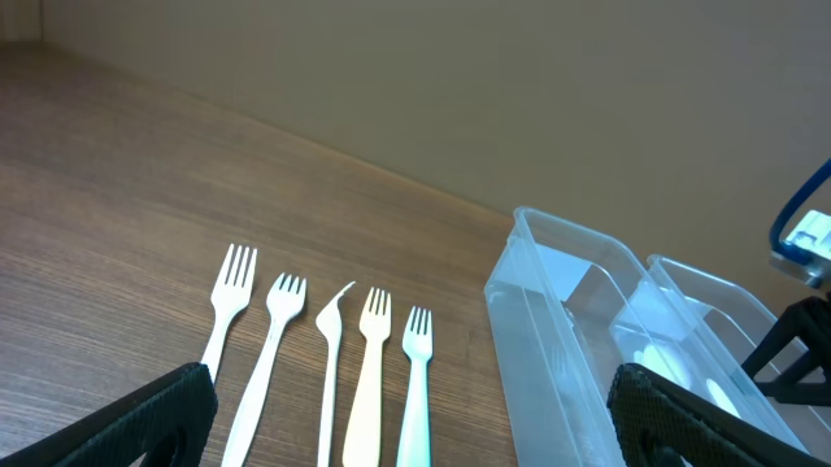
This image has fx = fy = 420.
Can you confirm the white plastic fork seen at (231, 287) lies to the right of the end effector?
No
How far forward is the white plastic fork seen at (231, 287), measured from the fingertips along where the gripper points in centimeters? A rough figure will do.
20
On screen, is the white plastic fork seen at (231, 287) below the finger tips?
No
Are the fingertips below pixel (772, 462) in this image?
No
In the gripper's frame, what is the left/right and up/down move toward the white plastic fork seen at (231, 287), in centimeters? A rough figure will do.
left 14, down 11
